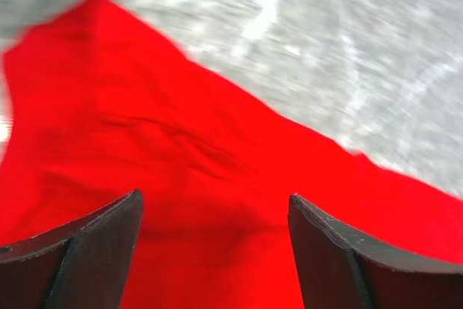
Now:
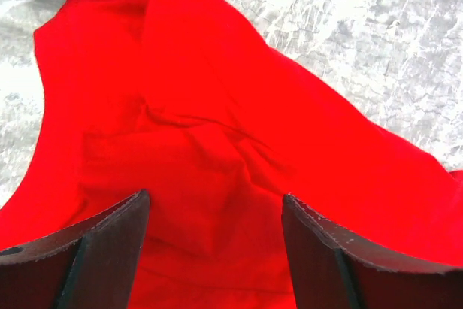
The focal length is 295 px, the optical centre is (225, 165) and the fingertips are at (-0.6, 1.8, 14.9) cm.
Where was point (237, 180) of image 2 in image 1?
[181, 169]
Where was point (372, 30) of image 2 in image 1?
[277, 49]
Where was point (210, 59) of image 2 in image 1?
[148, 73]
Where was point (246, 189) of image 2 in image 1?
[189, 175]
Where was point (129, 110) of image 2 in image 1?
[84, 113]
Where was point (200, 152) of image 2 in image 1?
[147, 147]
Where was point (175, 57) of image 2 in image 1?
[119, 72]
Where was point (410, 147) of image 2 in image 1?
[321, 137]
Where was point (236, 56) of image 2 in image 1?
[168, 70]
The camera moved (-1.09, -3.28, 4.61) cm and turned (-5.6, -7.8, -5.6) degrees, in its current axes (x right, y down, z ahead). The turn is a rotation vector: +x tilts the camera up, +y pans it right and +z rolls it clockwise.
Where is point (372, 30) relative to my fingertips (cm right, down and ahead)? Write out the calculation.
Same point in image 1: (277, 49)
Lens distortion: small
Without the rotation = (277, 49) rotated by (5.6, 7.8, 5.6) degrees = (337, 17)
Disparity in x = 337 - 372 = -35 px
Pixels from centre = 337 - 225 = 112 px
Depth = (focal length * move right - pixels from centre * move ahead) / disparity = (295 * (-1.09) - 112 * 4.61) / (-35) = (-321.55 - 516.32) / (-35) = -837.87 / (-35) = 23.9 cm
Right of the camera: about 12.0 cm
Down from the camera: about -11.1 cm
From the fingertips = (right, down, depth) - fingertips = (12.0, -11.1, 23.9) - (-0.6, 1.8, 14.9) = (12.6, -12.9, 9.0) cm
Between the fingers? no
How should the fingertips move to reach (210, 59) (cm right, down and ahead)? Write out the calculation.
Same point in image 1: (148, 73)
Lens distortion: small
Without the rotation = (148, 73) rotated by (5.6, 7.8, 5.6) degrees = (198, 38)
Disparity in y = 38 - 59 = -21 px
Pixels from centre = 38 - 165 = -127 px
Depth = (focal length * move down - pixels from centre * move ahead) / disparity = (295 * (-3.28) - (-127) * 4.61) / (-21) = (-967.6 - (-585.47)) / (-21) = -382.13 / (-21) = 18.2 cm
Right of the camera = (x - centre x) * depth / focal length = (210 - 225) * 18.2 / 295 = -0.9 cm
Down from the camera = (y - centre y) * depth / focal length = (59 - 165) * 18.2 / 295 = -6.5 cm
From the fingertips = (right, down, depth) - fingertips = (-0.9, -6.5, 18.2) - (-0.6, 1.8, 14.9) = (-0.3, -8.3, 3.3) cm
Between the fingers? no
